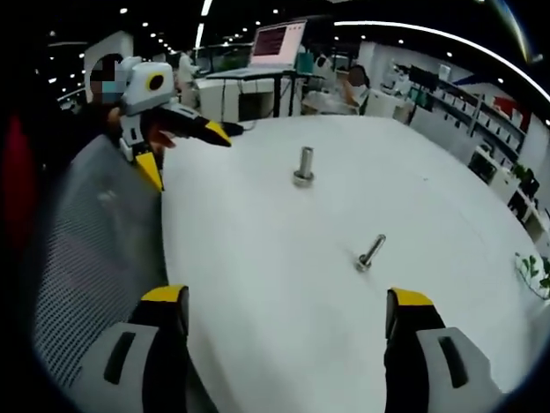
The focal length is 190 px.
Question: Is the surface at column 344, row 84 set back farther from the camera than the surface at column 189, row 278?
Answer: Yes.

Question: Is the surface at column 351, row 192 set back farther from the camera than the surface at column 247, row 109?
Answer: No.

Question: Is the surface at column 148, row 160 set back farther from the camera than the surface at column 427, row 174?
Answer: No.

Question: how far the surface at column 300, row 191 from the surface at column 247, row 109
(Unit: m) Number only.
Answer: 2.158

Question: Let me know the depth of the surface at column 300, row 191. (Unit: m) Number only.
Answer: 0.315

Question: Measure the straight-line distance from the surface at column 148, row 160 to the surface at column 344, row 84. (Unit: m) Number only.
Answer: 2.479

Question: In three-dimensional space, how far apart are the surface at column 351, row 192 and the surface at column 427, row 174 (m)? Number only.
Answer: 0.330

